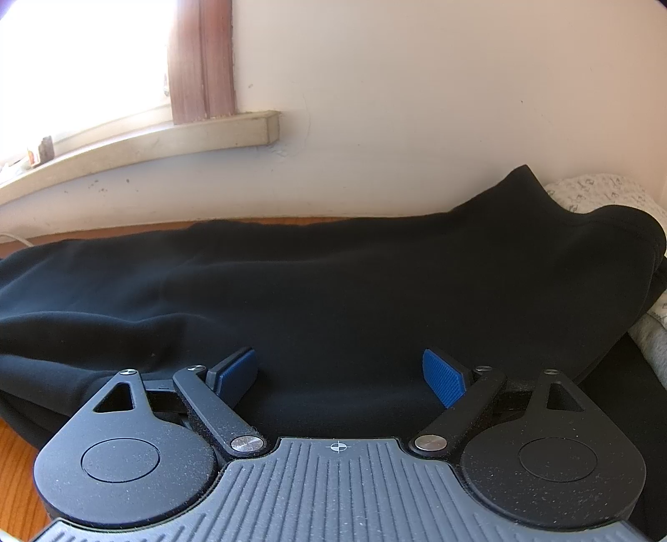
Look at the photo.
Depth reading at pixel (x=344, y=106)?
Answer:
25.5 centimetres
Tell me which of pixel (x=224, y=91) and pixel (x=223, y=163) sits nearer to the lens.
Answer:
pixel (x=224, y=91)
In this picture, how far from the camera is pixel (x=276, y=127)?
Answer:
24.4 centimetres
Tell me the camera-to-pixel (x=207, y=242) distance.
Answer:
23.4 centimetres
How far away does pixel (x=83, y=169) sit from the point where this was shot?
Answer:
24.0 centimetres
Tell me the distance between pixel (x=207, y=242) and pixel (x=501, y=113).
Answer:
30.4 centimetres
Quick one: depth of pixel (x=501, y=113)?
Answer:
25.3 centimetres
